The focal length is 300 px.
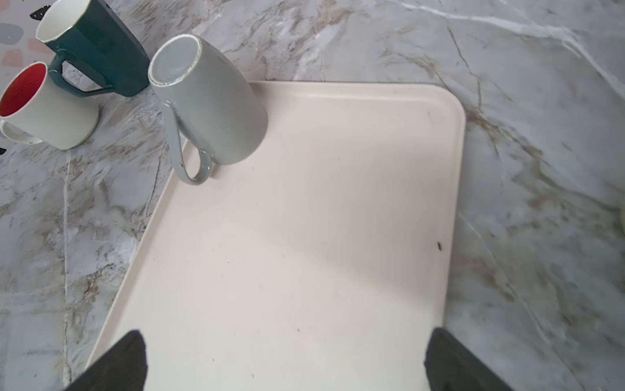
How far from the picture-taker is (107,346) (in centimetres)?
26.9

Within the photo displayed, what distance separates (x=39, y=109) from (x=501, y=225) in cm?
49.3

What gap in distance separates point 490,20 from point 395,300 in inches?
9.89

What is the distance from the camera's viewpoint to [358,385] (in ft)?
0.692

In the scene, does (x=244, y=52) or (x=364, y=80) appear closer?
(x=364, y=80)

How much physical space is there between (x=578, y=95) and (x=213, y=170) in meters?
0.318

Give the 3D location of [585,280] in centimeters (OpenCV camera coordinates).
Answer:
(16.6, 4.8, 20.2)

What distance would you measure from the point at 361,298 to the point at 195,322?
0.469ft

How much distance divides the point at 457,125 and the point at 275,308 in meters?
0.201

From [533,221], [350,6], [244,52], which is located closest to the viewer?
[533,221]

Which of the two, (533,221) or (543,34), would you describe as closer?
(533,221)

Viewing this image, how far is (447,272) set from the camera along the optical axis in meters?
0.218

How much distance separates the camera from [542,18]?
10.58 inches

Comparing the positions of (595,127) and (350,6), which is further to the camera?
(350,6)

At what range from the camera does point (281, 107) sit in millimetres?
312

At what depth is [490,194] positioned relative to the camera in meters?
0.231

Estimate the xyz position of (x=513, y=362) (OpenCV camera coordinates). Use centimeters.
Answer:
(12.0, 9.3, 19.7)

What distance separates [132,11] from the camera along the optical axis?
486 mm

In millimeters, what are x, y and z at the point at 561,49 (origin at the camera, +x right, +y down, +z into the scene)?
(202, -112, 255)

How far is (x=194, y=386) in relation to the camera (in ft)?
0.781

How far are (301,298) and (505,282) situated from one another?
0.141 metres

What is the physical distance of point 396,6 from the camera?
319 mm

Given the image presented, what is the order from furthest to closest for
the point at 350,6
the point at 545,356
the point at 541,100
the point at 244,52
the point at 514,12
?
the point at 244,52 > the point at 350,6 > the point at 514,12 > the point at 541,100 > the point at 545,356
